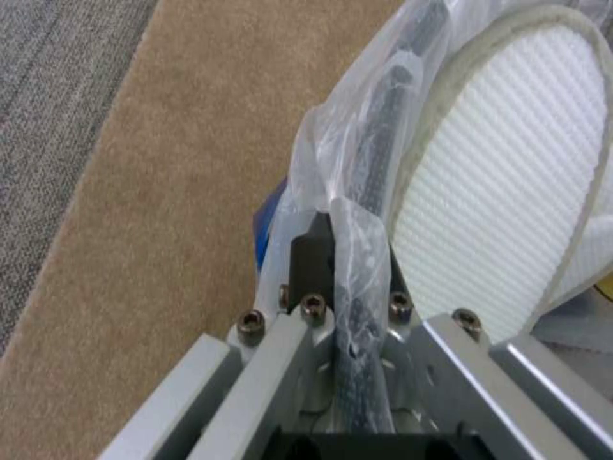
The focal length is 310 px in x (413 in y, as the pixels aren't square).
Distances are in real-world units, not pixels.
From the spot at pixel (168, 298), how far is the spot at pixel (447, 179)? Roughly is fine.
Close to 34 centimeters.
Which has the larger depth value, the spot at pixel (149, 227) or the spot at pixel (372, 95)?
It's the spot at pixel (149, 227).
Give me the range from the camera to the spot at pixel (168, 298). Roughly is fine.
Roughly 38 centimeters.
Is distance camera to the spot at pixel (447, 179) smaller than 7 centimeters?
No
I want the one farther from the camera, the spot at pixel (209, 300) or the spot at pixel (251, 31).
The spot at pixel (251, 31) sits farther back.
